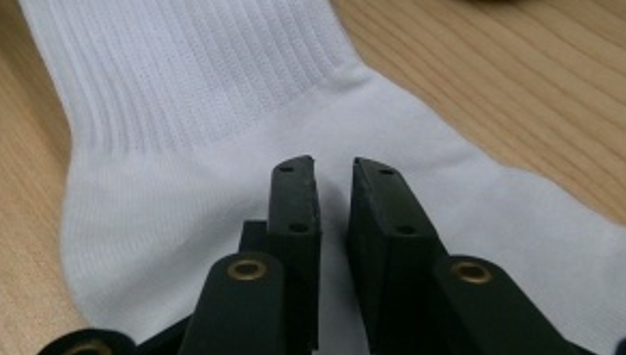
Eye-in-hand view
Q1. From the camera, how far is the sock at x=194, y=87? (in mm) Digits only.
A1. 124

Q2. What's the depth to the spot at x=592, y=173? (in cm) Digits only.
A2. 12.5

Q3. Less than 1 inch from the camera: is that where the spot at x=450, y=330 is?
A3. no

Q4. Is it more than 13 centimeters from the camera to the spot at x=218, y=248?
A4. no

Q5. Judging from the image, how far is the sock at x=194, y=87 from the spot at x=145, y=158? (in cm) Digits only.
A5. 2.7

